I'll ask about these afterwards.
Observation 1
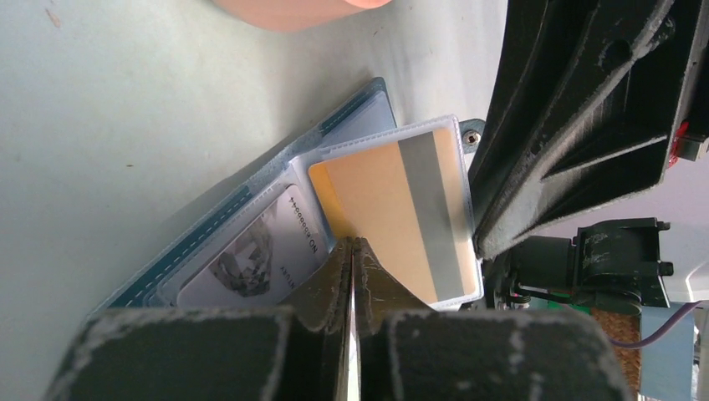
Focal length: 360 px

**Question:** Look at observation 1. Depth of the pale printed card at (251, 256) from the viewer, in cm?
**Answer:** 11.0 centimetres

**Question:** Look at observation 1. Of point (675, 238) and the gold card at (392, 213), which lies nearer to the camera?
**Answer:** the gold card at (392, 213)

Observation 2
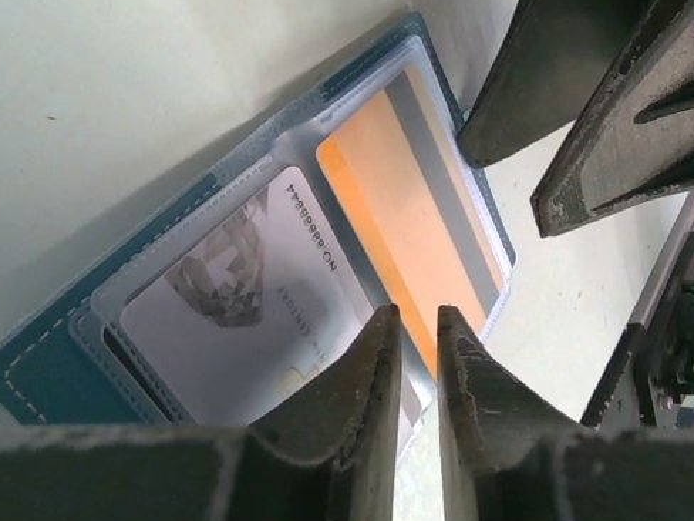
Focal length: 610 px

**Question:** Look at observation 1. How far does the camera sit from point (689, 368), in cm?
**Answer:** 62.5 centimetres

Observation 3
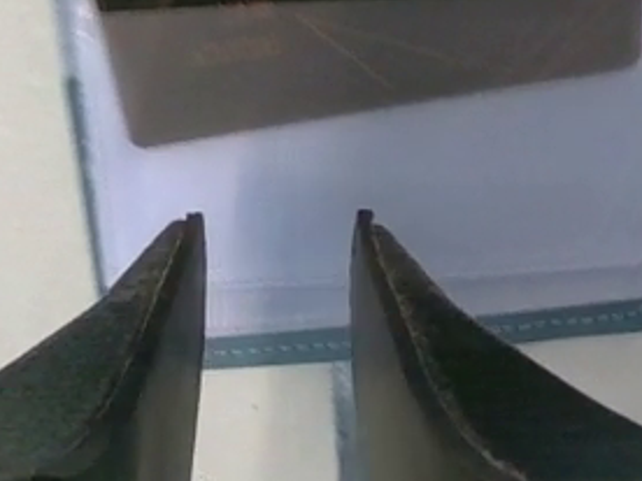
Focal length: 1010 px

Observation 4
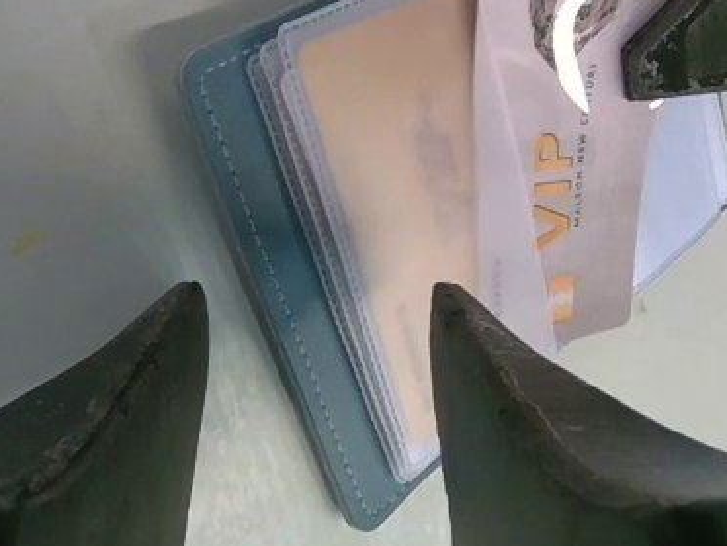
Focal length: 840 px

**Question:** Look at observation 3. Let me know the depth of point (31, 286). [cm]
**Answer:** 18.7 centimetres

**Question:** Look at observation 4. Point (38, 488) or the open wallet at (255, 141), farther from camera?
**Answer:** the open wallet at (255, 141)

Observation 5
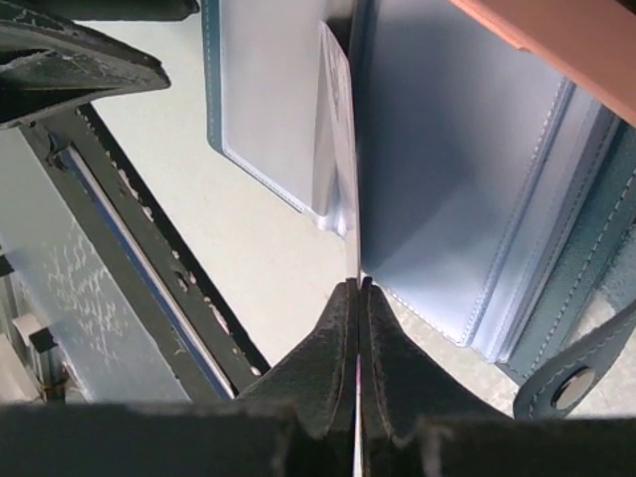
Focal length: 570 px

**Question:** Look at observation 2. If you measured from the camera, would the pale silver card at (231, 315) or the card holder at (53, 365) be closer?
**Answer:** the card holder

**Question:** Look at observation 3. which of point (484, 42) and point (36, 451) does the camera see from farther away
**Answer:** point (484, 42)

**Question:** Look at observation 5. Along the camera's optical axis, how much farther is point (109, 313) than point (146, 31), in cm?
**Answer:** 23.6 centimetres

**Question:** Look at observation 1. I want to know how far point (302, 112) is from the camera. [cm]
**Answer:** 14.2 centimetres

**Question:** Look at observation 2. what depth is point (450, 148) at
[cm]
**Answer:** 19.3 centimetres

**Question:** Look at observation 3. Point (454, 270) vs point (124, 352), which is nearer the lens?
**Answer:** point (124, 352)

